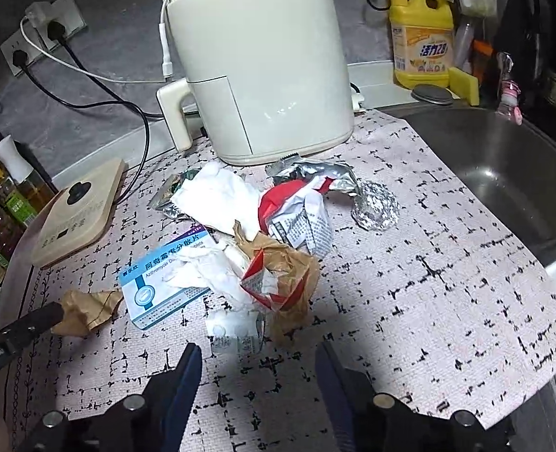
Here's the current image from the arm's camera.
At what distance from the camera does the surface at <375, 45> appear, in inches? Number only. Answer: 19.6
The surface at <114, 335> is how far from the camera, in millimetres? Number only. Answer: 243
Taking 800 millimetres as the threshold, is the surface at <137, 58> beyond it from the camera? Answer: no
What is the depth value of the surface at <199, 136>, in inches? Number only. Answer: 20.5
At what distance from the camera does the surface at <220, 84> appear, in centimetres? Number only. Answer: 29.4
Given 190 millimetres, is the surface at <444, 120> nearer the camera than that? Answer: no
